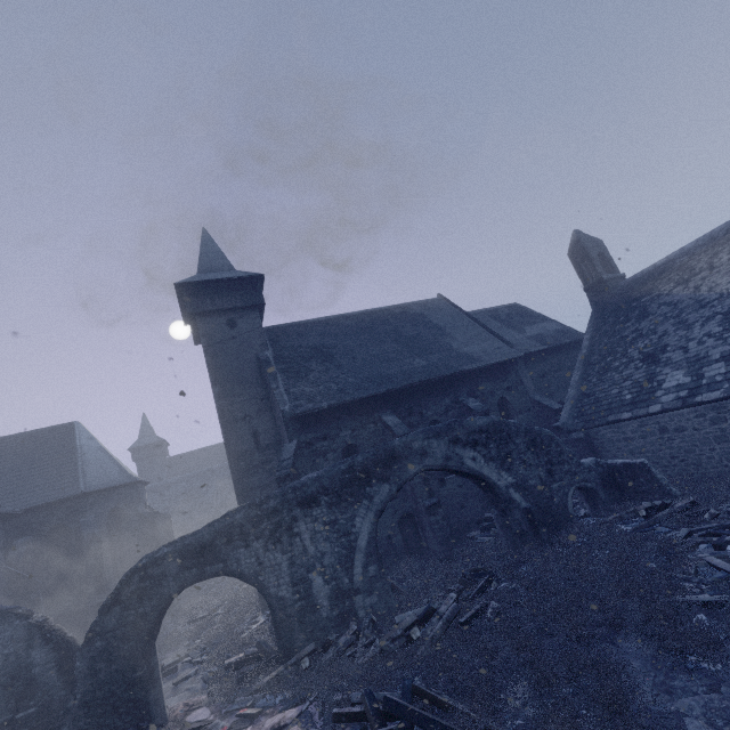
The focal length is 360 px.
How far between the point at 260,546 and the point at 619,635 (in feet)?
27.0

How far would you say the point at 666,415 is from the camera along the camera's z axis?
44.4ft

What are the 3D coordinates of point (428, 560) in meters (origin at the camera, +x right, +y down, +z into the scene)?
(2.58, 7.97, 14.87)

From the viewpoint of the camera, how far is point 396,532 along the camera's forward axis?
15023 mm

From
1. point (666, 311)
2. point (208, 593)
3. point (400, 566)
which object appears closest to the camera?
point (400, 566)

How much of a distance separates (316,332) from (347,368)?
3.86 metres

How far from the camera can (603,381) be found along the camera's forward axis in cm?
1697

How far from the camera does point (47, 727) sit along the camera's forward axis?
8.72 metres

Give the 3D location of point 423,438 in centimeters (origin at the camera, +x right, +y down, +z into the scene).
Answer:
(195, 244, 1209)

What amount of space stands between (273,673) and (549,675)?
6.49 m

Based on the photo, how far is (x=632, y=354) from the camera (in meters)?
16.3

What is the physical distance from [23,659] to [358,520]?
885 centimetres

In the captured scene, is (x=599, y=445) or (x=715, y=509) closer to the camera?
(x=715, y=509)

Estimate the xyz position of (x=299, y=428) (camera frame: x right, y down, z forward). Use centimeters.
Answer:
(-274, 265, 1527)

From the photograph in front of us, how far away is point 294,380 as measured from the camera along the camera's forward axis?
17047 millimetres

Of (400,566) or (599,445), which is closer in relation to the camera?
(400,566)

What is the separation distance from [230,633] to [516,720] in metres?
10.6

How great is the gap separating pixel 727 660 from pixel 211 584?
26438 millimetres

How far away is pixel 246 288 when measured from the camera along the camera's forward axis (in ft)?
63.6

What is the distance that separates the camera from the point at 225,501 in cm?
3538

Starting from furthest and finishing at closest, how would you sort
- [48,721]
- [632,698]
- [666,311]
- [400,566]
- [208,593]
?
[208,593] > [666,311] > [400,566] > [48,721] > [632,698]

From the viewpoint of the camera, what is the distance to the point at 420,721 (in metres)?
5.96

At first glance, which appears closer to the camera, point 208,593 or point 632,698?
point 632,698
